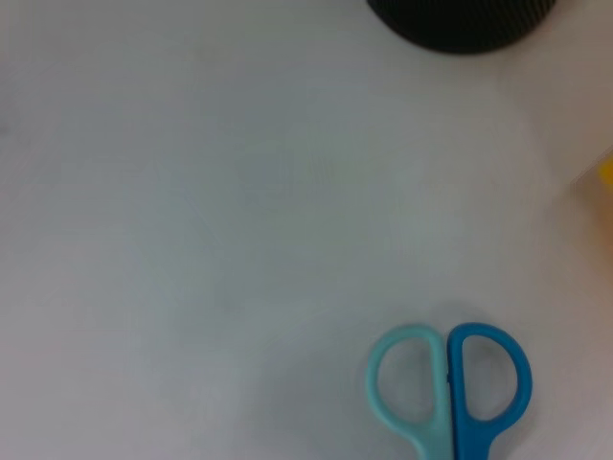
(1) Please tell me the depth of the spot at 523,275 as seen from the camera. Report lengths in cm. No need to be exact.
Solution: The camera is 20 cm from the spot at 523,275.
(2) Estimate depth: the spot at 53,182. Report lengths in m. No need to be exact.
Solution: That's 0.20 m.
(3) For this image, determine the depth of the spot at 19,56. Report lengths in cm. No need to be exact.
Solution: It's roughly 21 cm from the lens.
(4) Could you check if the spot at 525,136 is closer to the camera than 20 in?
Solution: Yes
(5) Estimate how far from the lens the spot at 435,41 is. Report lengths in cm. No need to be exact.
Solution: Roughly 21 cm.
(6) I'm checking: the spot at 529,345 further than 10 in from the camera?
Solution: No
